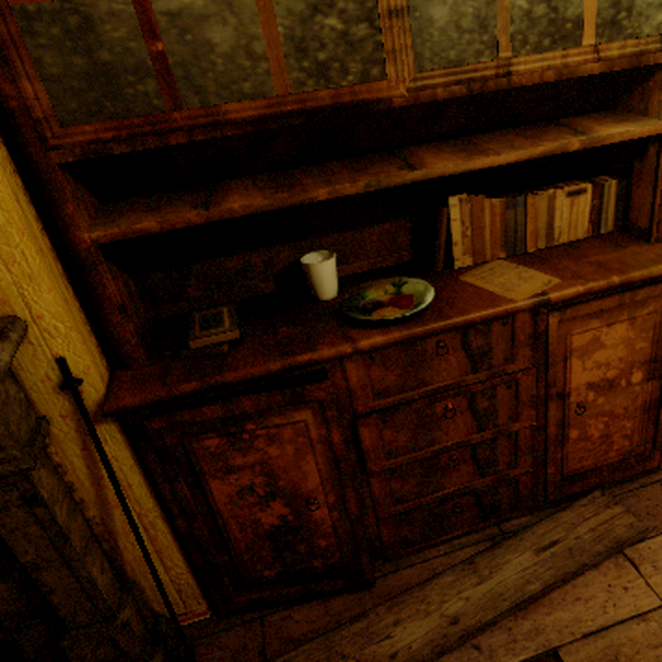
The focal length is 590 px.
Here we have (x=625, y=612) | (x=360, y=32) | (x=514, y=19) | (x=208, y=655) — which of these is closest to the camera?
(x=360, y=32)

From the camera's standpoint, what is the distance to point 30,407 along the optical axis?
1668 millimetres

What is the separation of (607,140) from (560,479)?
1232 mm

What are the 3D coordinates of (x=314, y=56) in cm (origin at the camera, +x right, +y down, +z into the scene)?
(-2, -64, 150)

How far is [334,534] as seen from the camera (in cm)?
195

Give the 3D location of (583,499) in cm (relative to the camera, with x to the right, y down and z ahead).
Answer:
(99, 66, 215)

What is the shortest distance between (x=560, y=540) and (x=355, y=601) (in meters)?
0.78

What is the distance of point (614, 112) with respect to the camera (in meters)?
2.00

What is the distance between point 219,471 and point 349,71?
116 centimetres

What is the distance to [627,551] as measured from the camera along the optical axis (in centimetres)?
195

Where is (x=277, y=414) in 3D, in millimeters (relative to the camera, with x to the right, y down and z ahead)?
(-142, 245, 1727)

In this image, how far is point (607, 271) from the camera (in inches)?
71.9

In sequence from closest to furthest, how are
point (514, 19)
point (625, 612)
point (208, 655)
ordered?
point (514, 19) < point (625, 612) < point (208, 655)

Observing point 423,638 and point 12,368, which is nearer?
point 12,368

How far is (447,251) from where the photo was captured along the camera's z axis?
209 cm

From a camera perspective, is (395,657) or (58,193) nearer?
(58,193)

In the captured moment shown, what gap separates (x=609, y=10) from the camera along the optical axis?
161cm

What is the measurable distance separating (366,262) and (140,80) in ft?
3.03

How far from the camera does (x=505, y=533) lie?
84.7 inches

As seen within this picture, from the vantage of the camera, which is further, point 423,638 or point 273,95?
point 423,638

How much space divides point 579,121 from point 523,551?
1.51 metres

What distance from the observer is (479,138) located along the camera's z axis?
195 centimetres

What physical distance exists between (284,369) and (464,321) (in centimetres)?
54
